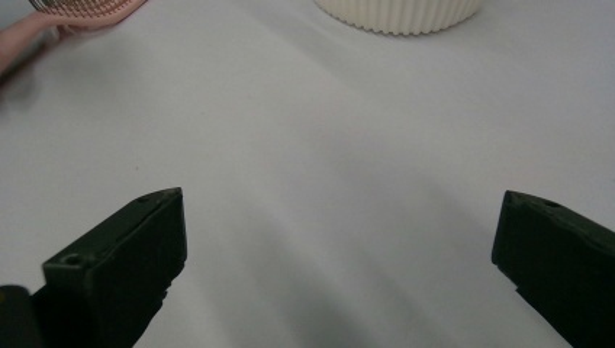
Q: Point (419, 126) and point (209, 97): which one is nearer to the camera?
A: Point (419, 126)
Q: Check if point (595, 190) is closer to camera than point (418, 32).
A: Yep
Q: Estimate how far point (229, 234) lies from point (209, 205) in the physical scene. Round it.
A: 0.02 m
Q: what depth is point (209, 205) at
Round it.
A: 0.17 m
Q: How far is point (229, 234) from where the picture was taken? Round it.
A: 0.16 m
Q: Distance of point (329, 318) from the lens? Round it.
A: 0.13 m
Q: How far does point (419, 126) sit from point (209, 97)? Round it.
A: 0.14 m
Q: How far does point (329, 318) sit from point (418, 32)? Round it.
A: 0.20 m
